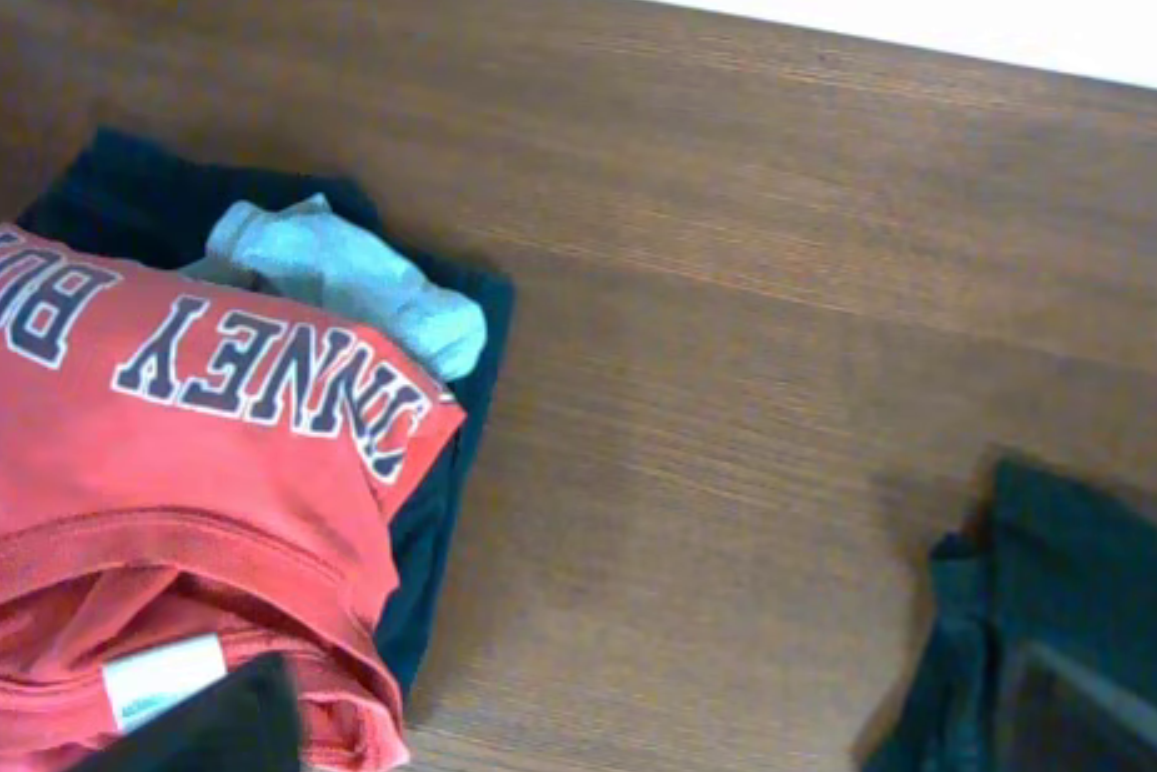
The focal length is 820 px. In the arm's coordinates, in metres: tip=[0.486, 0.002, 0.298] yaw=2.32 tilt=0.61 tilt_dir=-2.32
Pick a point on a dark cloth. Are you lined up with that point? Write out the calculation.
Dark cloth: at (133, 206)
Where the gripper would land if lowered vertically: (685, 569)
Gap right in the picture ≈ -0.277 m
Gap up in the picture ≈ 0.176 m
Picture right, in the arm's axes = (cos(yaw), sin(yaw)) = (cos(2.32), sin(2.32)) = (-0.681, 0.732)
Picture up, in the arm's axes = (-sin(yaw), cos(yaw)) = (-0.732, -0.681)
Move = gap right * picture right + gap up * picture up = -0.277 * (-0.681, 0.732) + 0.176 * (-0.732, -0.681) = (0.060, -0.323) m
Target = tip + move = (0.486, 0.002) + (0.060, -0.323) = (0.546, -0.321) m
Length of the move = sqrt(0.060^2 + (-0.323)^2) = 0.329 m
Lined up (within 0.02 m)? 0.329 >= 0.02, so no
